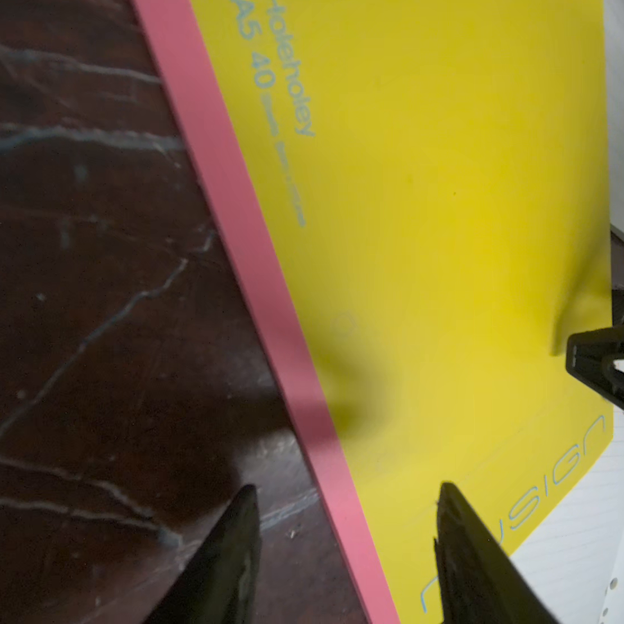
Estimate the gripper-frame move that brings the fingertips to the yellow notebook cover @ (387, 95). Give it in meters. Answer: right: 0.011, up: 0.085 and forward: 0.048
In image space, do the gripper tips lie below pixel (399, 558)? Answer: no
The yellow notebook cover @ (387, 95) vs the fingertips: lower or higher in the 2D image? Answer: higher
